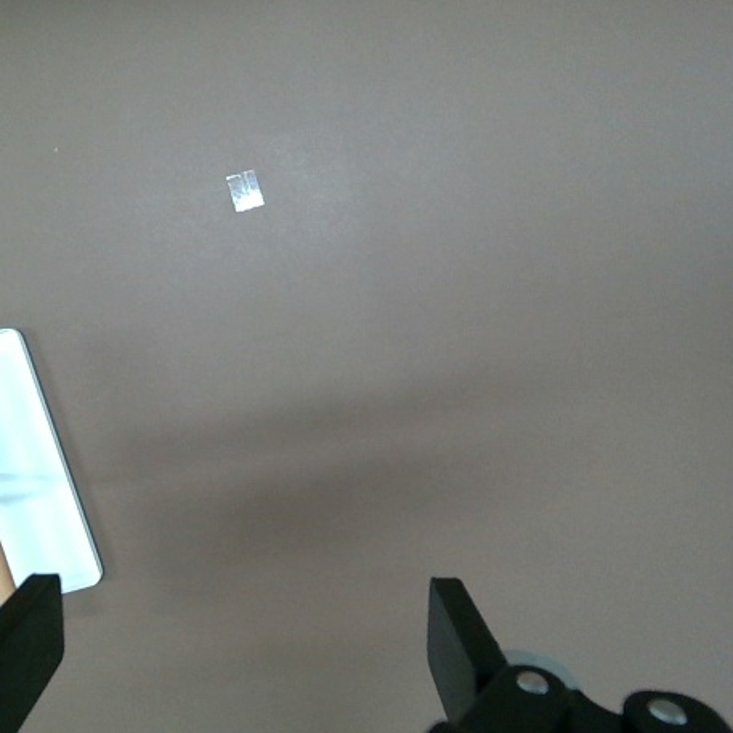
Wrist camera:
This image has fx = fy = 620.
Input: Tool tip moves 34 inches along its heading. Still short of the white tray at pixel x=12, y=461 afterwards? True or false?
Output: false
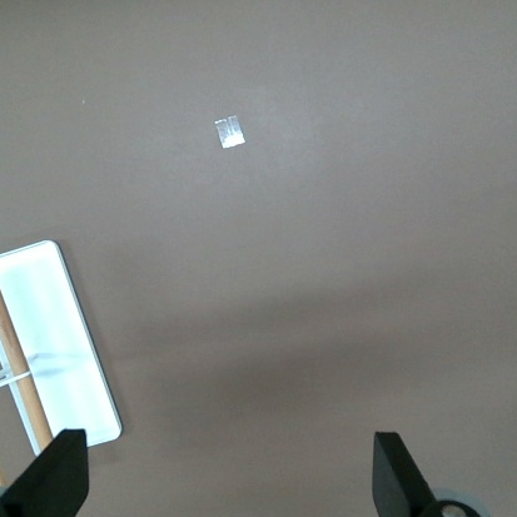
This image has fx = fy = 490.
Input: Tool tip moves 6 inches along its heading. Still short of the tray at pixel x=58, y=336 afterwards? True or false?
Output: true
